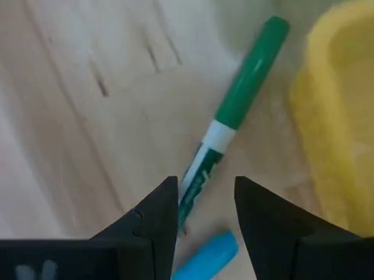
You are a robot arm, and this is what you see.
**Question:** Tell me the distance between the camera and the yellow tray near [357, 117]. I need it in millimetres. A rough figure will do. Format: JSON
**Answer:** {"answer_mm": 111}

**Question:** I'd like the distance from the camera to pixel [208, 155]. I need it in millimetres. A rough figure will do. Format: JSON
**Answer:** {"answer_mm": 112}

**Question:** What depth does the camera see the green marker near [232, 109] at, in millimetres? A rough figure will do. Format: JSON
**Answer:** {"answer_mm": 108}

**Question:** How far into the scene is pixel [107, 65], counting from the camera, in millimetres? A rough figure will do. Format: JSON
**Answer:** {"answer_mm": 113}

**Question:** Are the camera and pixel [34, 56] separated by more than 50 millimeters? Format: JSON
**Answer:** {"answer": true}

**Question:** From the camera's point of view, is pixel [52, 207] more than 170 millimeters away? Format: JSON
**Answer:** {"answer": false}

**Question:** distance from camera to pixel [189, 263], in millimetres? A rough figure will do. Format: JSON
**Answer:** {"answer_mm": 122}

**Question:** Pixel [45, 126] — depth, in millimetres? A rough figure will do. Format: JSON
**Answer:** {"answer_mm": 119}

